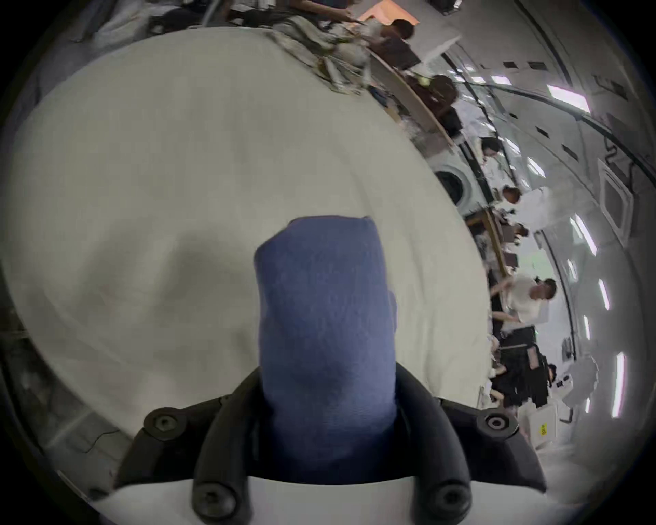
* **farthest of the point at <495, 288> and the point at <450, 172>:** point at <495, 288>
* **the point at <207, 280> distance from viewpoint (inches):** 5.5
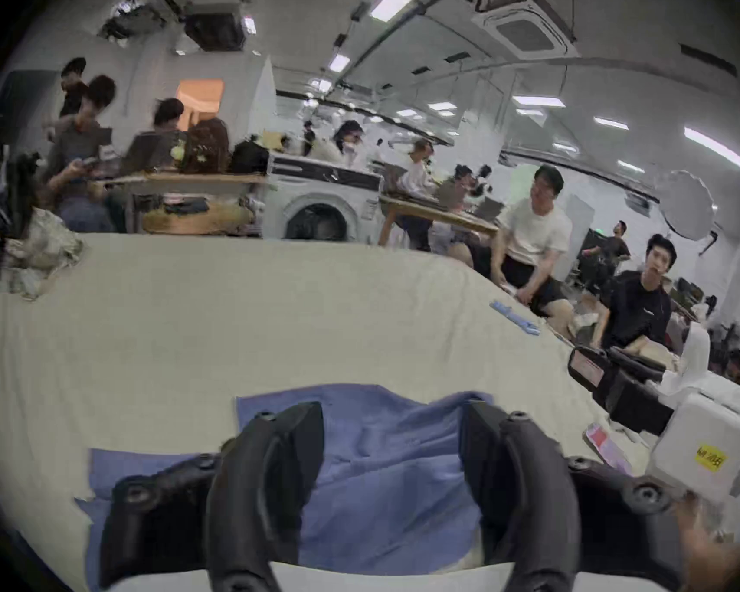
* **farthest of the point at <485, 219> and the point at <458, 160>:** point at <458, 160>
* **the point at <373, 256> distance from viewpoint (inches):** 34.5
